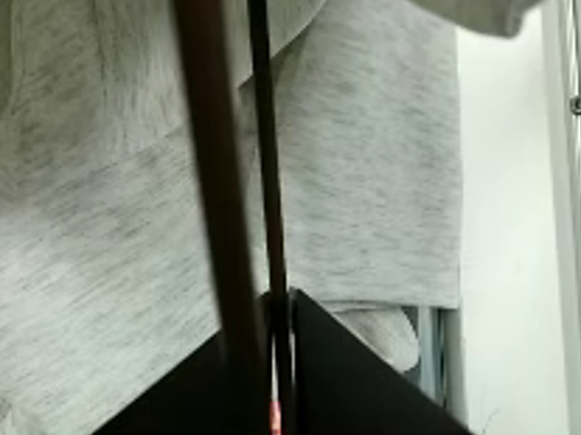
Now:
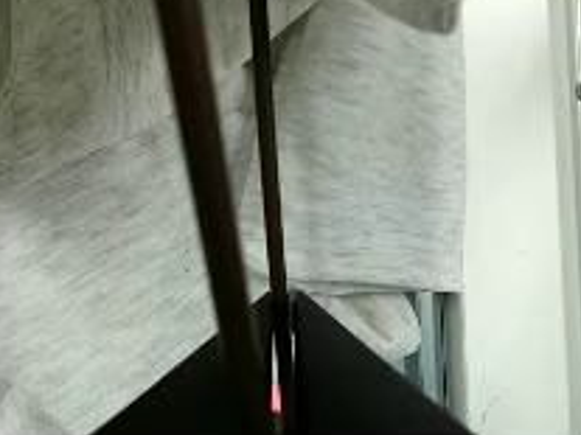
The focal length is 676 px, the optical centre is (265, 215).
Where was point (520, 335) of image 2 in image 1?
[518, 350]
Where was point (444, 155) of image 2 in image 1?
[441, 173]
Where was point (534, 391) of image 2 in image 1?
[532, 406]
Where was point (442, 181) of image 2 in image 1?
[438, 198]
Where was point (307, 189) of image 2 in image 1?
[304, 210]
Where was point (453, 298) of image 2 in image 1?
[450, 315]
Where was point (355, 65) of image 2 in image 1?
[351, 88]
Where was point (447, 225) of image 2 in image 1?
[444, 242]
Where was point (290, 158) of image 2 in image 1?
[288, 180]
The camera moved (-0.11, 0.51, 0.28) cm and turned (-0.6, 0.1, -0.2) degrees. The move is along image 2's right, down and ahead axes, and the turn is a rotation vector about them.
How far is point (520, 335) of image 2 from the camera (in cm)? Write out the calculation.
Same point in image 1: (518, 350)
Lens distortion: small
Without the rotation = (518, 350) rotated by (0.6, -0.1, 0.2) degrees = (516, 343)
Disparity in y = 343 - 335 = 8 px, too small to triangulate
Estimated depth ≈ 33.9 cm
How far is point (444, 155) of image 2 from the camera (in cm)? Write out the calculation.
Same point in image 1: (441, 173)
Lens distortion: small
Without the rotation = (441, 173) rotated by (0.6, -0.1, 0.2) degrees = (440, 167)
Disparity in y = 167 - 155 = 12 px
Pixels from centre = 167 - 215 = -48 px
Depth = (focal length * move down - pixels from centre * move ahead) / disparity = (676 * 0.51 - (-48) * 0.28) / 12 = (344.76 - (-13.44)) / 12 = 358.2 / 12 = 29.8 cm
